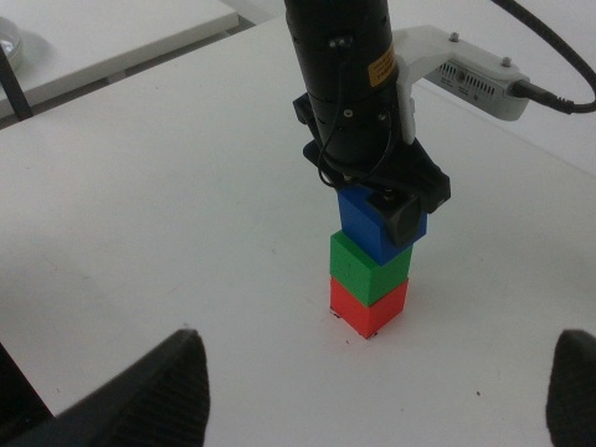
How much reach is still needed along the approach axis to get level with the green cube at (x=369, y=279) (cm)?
30.5 centimetres
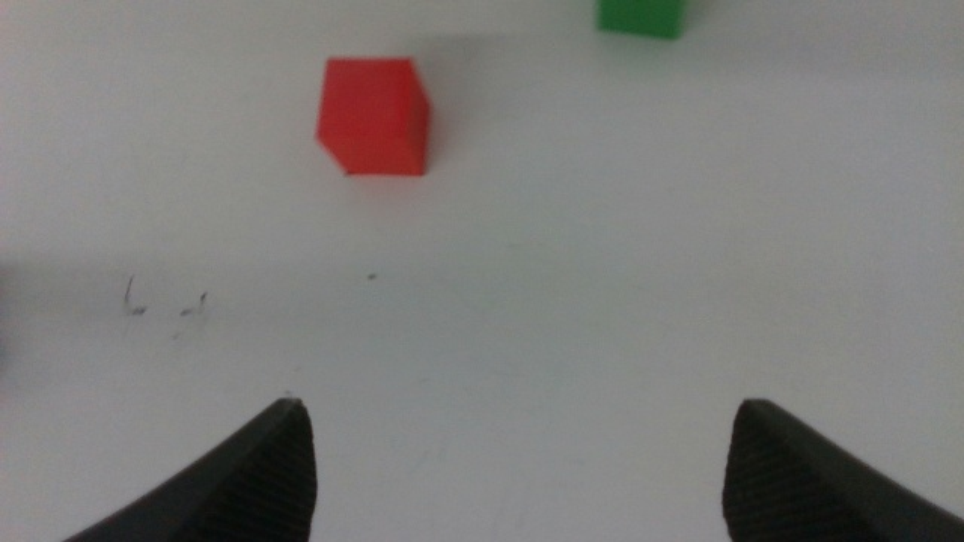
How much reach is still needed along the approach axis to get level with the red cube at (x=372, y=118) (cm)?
27.5 centimetres
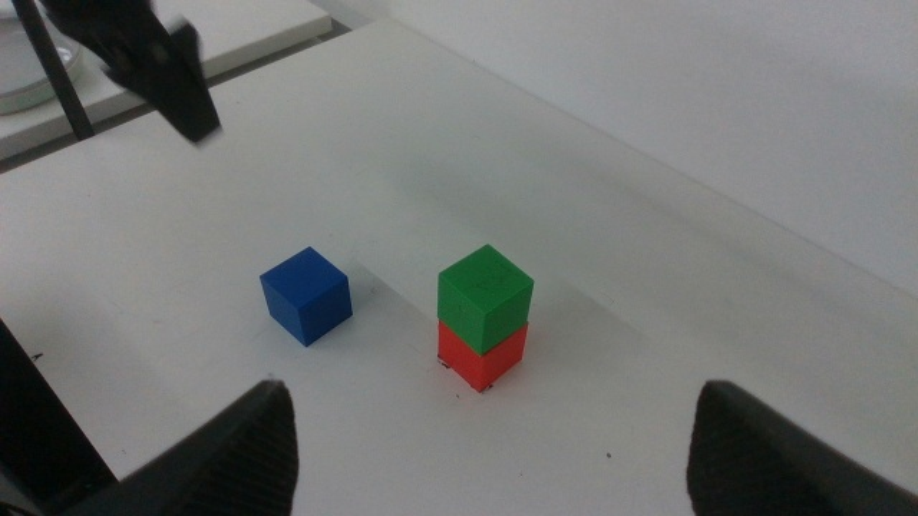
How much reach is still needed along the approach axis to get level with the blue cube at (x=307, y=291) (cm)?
37.0 centimetres
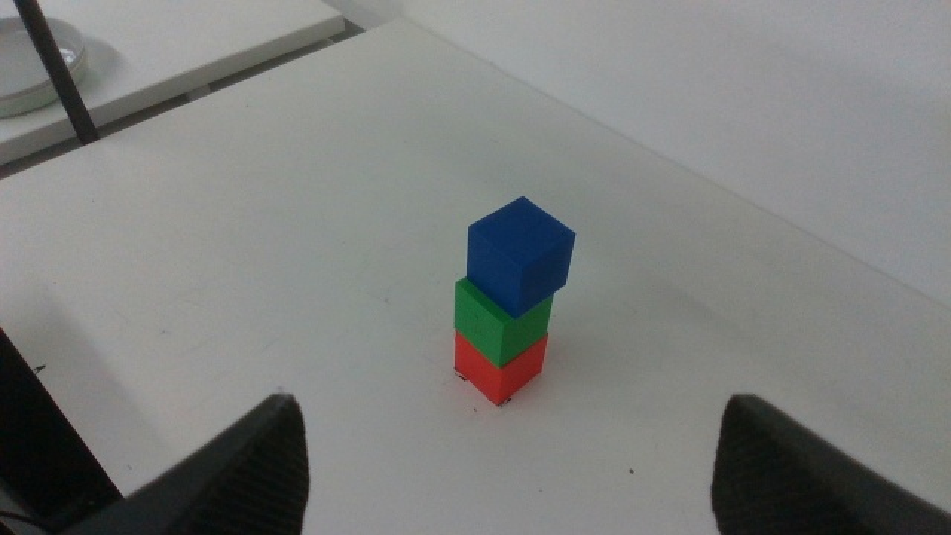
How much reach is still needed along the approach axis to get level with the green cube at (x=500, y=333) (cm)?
30.7 centimetres
